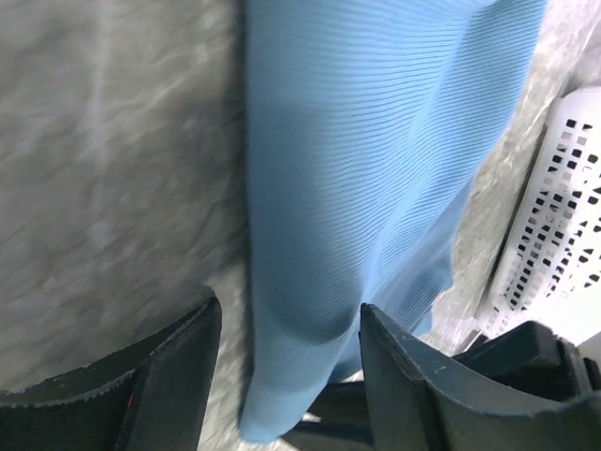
Give the horizontal offset in the image from the fingertips to the teal cloth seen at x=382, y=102.
A. right by 2.8 centimetres
B. left by 2.8 centimetres
A

How far away along the pointing direction is the teal cloth from the gripper fingertips?
A. 2.8 centimetres
B. 1.7 centimetres
A

